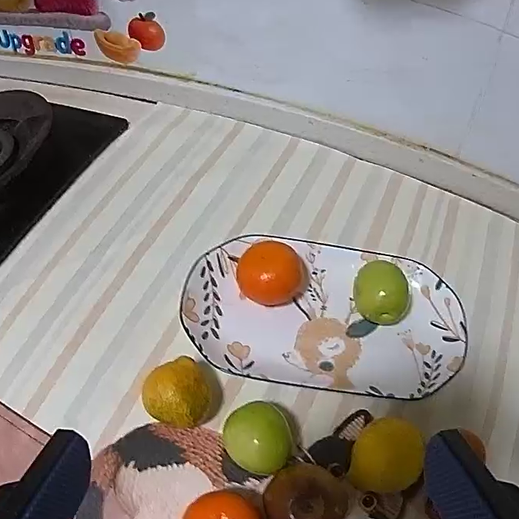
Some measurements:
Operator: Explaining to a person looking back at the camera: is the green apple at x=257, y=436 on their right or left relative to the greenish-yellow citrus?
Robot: Left
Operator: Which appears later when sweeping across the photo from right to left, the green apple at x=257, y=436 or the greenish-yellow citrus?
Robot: The greenish-yellow citrus
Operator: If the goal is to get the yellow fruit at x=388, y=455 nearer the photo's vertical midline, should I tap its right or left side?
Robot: Right
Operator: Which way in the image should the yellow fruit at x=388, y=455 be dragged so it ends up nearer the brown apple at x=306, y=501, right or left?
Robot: Left
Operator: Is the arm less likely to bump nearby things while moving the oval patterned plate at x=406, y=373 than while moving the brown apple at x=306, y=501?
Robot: No
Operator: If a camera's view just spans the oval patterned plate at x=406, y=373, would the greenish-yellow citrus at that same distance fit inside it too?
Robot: Yes
